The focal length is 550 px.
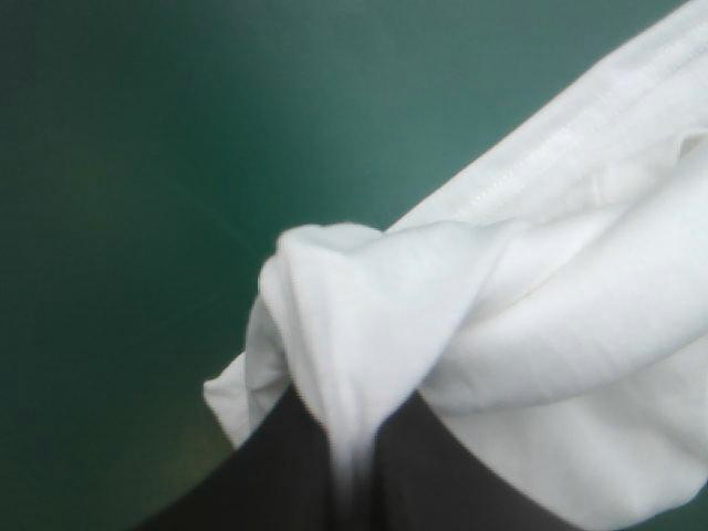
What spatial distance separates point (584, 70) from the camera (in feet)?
0.625

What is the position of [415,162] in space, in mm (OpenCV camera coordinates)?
(24, -27, 195)

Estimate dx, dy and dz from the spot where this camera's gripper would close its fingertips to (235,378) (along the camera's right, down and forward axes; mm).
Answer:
(-42, 18, 74)

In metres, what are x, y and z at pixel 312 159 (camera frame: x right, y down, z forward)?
(-0.014, -0.029, 0.201)

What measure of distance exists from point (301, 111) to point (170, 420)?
0.122 m

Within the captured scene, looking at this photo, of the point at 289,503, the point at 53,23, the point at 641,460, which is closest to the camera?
the point at 289,503

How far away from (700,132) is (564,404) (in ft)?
0.313

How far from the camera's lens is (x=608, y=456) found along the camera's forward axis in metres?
0.162

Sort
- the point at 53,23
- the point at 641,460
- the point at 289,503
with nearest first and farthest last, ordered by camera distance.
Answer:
the point at 289,503
the point at 641,460
the point at 53,23

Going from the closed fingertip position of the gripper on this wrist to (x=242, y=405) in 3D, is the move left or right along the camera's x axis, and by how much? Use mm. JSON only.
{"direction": "left", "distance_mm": 39}

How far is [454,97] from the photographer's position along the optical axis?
7.71 inches

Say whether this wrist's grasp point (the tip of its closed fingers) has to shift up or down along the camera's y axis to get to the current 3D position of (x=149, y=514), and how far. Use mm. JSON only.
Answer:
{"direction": "down", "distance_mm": 67}

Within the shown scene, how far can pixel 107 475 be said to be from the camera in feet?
0.656

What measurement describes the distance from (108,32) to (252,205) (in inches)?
3.63

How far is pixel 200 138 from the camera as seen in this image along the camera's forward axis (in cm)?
20.8

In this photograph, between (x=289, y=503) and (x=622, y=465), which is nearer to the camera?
(x=289, y=503)

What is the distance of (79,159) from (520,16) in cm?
17.4

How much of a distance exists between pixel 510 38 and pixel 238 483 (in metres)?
0.177

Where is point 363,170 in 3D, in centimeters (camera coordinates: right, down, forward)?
(0.5, -2.4, 19.8)

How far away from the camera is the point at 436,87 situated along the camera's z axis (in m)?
0.197

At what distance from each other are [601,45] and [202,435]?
7.69 inches

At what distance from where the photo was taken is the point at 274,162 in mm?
203

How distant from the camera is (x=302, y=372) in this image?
9.9cm

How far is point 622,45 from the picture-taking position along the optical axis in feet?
0.614

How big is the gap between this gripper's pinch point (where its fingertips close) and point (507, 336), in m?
0.047

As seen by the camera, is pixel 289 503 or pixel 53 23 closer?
pixel 289 503
